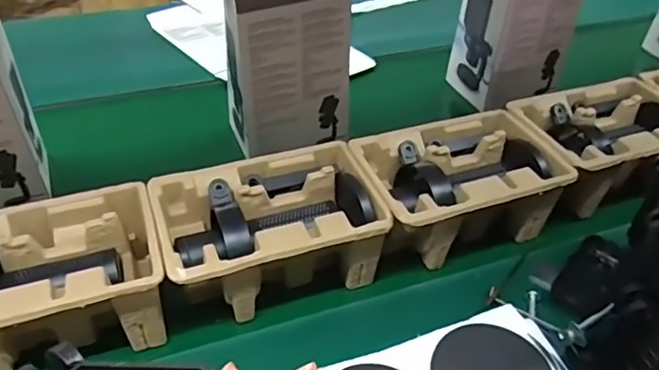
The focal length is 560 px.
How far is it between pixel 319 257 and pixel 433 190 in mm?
148

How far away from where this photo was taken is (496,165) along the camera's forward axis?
26.34 inches

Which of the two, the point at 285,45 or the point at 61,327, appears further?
the point at 285,45

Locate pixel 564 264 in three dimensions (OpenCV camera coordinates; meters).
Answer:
(0.261, 0.088, 0.616)

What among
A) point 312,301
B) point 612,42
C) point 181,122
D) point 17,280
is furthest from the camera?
point 612,42

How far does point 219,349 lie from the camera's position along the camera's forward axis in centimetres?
58.5

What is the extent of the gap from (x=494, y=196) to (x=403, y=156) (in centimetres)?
11.4

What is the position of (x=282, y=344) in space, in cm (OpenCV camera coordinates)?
(-5.1, 17.5, 60.8)

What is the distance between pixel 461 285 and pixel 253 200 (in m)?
0.257

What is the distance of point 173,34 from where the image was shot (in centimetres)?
104.7

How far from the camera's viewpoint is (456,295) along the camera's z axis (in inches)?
24.90

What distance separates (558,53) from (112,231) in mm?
703

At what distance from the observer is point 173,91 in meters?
0.814

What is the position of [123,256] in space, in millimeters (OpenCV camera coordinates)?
(-208, 72, 560)

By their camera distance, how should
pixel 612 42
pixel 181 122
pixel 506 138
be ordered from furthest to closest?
pixel 612 42 > pixel 181 122 > pixel 506 138

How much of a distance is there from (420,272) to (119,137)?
46.6 centimetres

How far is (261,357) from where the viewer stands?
603 millimetres

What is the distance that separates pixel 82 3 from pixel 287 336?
162.3cm

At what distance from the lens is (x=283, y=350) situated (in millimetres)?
608

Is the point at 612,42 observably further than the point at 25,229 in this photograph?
Yes

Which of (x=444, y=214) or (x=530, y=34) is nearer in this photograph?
(x=444, y=214)

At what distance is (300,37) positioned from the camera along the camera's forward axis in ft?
2.195

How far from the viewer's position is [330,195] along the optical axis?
0.614 m
